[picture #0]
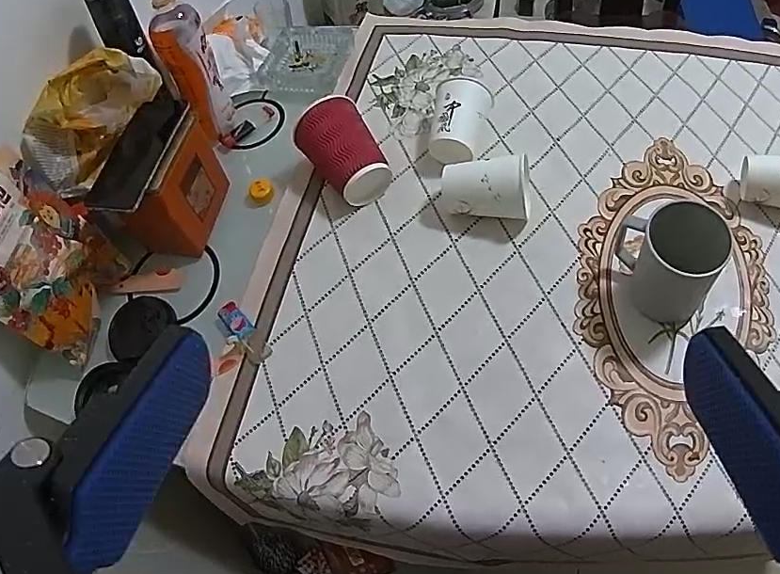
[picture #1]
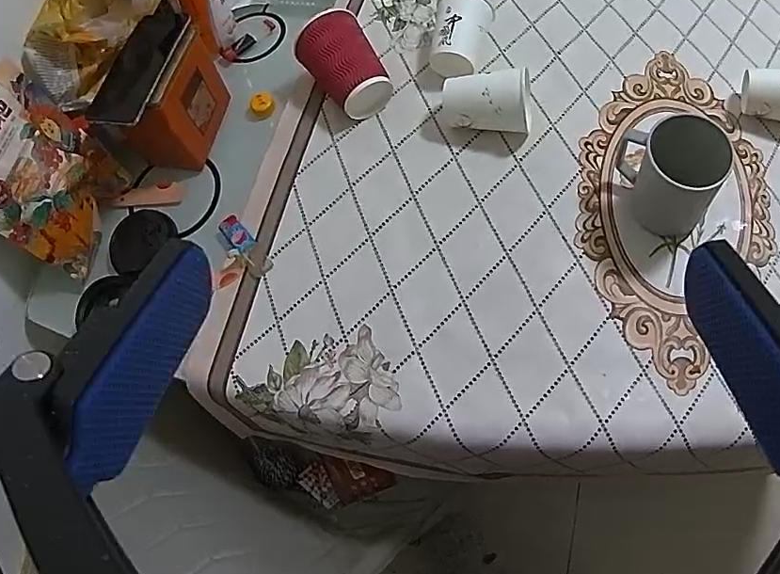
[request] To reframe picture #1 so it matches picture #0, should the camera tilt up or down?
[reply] up
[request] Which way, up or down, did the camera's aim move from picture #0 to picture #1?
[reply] down
